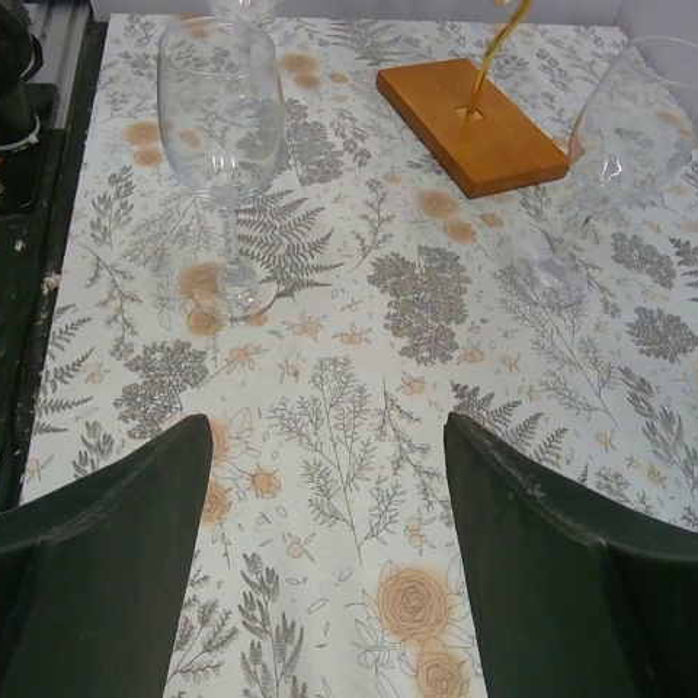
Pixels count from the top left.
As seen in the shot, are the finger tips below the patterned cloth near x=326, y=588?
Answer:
No.
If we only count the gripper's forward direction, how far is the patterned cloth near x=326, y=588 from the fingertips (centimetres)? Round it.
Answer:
3 cm or so.
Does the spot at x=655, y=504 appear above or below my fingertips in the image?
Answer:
The spot at x=655, y=504 appears below the fingertips in the image.
